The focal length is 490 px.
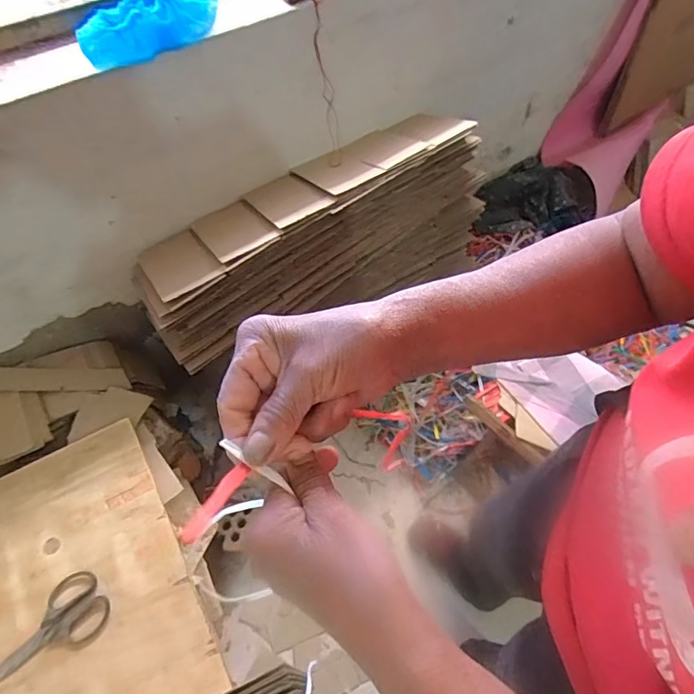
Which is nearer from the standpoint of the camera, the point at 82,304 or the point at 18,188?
the point at 18,188

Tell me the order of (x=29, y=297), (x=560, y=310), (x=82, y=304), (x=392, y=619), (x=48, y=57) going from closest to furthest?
(x=392, y=619)
(x=560, y=310)
(x=48, y=57)
(x=29, y=297)
(x=82, y=304)

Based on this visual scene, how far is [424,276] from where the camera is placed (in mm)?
1288

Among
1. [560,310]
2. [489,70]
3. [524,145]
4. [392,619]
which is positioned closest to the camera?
[392,619]

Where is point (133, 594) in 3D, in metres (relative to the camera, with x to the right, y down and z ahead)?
(-0.340, 0.395, 0.780)

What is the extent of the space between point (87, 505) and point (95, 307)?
40.0cm

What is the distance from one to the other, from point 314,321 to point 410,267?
0.98 m

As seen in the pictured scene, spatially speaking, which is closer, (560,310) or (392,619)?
(392,619)

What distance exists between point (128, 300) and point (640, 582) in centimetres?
104.7

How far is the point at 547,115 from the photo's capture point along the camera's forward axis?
1.56 meters

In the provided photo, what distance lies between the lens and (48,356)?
3.354 feet

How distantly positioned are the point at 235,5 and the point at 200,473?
99.3 cm

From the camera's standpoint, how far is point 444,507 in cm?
123.1

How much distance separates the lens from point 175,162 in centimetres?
88.7

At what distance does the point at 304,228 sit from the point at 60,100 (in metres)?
0.41

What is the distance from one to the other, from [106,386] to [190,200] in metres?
0.42

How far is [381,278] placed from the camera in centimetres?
117.2

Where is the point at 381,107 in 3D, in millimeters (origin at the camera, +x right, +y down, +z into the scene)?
(76, -526, 1088)

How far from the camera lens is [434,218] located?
1158 millimetres

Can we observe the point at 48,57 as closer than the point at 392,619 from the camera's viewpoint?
No

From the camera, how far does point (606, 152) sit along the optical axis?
61.51 inches

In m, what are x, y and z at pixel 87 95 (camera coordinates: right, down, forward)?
(-0.378, -0.366, 0.724)

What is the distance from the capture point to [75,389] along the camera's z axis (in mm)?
984
